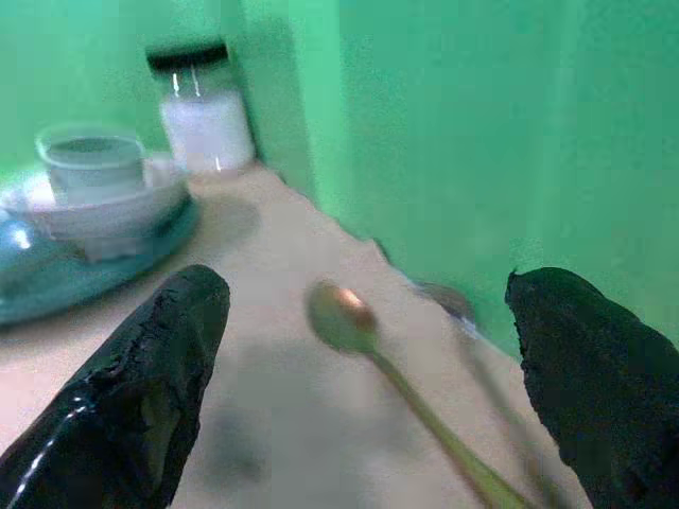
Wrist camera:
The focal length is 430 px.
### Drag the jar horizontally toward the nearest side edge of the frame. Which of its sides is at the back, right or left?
right

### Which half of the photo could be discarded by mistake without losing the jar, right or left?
right

